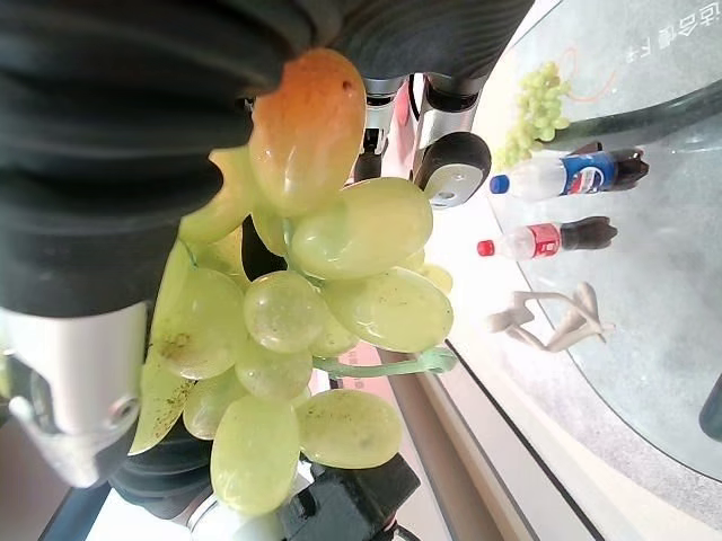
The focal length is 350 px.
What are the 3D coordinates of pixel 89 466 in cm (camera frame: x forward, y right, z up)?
(6.3, -4.6, -3.1)

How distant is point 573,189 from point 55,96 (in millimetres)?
614

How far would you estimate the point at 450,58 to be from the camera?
2.97 inches

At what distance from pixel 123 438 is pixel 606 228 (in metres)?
0.70

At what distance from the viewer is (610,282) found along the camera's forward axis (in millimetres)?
612

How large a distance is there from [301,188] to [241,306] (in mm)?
36

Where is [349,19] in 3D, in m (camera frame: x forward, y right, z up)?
(0.060, 0.001, 0.046)

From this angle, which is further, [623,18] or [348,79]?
[623,18]

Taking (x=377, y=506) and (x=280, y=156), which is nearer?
(x=280, y=156)

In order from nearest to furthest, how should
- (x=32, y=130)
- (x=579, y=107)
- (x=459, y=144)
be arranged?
1. (x=32, y=130)
2. (x=459, y=144)
3. (x=579, y=107)

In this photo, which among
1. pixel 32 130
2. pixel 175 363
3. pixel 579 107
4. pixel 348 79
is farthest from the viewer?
pixel 579 107

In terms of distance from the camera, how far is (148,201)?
0.05m

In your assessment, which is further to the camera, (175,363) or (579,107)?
(579,107)

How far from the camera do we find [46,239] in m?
0.05

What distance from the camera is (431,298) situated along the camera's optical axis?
8.4cm

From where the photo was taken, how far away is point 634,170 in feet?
1.69

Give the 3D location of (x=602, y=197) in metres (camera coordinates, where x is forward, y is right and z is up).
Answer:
(0.598, 0.430, 0.155)

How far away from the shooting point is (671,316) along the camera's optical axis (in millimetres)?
537

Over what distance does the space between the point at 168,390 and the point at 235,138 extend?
7.2 cm

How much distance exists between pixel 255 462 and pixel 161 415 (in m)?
0.03

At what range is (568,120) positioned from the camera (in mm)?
645

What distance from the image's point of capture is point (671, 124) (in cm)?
46.9

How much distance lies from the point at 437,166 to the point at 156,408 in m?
0.13
